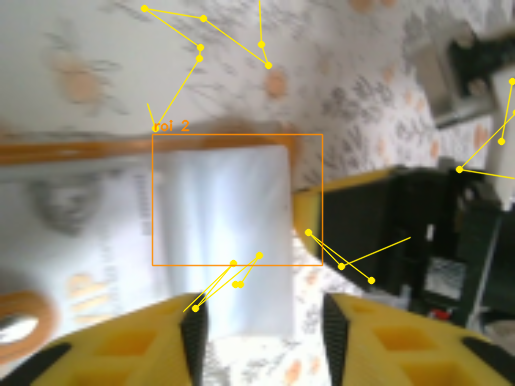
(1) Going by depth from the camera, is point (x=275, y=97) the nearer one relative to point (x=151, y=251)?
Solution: no
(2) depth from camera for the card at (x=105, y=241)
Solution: ~119 mm
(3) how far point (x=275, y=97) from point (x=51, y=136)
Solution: ~115 mm
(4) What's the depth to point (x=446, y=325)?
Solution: ~69 mm
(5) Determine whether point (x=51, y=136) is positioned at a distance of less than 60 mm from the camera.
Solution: no
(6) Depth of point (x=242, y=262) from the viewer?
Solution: ~167 mm
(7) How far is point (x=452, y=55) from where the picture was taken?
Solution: ~124 mm
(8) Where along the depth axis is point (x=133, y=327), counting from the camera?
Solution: ~71 mm
